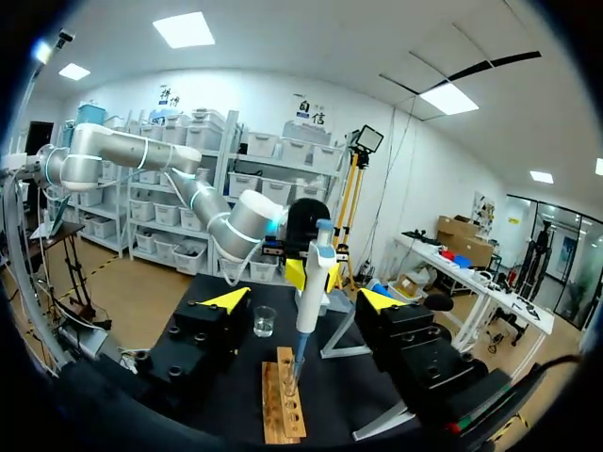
How far into the scene is point column 292, row 148, counting from the camera? A rough figure will do. Say it as you would aloud.
One hundred eighty-three centimetres.
Point column 215, row 83 is how far from the camera? A rough figure will do. Say it as you would aloud.
One hundred ninety-five centimetres.
Check whether the distance from the camera to the pipette at column 309, row 282 exceeds 9 centimetres.
Yes.
Which lies at the greater depth: point column 270, row 343 or point column 264, row 66?
Point column 264, row 66.
Which is nearest the camera out of point column 273, row 108 and point column 427, row 151?
Point column 273, row 108.
